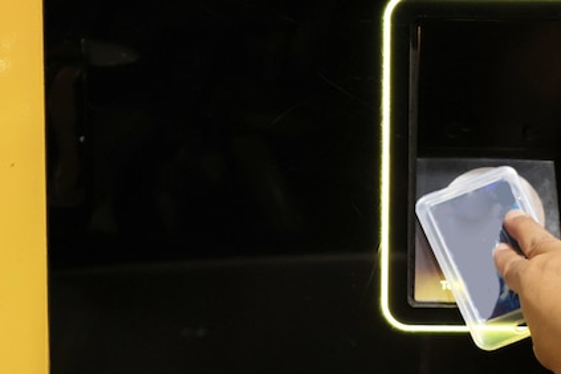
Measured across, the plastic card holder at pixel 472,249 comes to 6.4cm.
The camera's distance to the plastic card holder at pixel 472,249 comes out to 73.6cm.
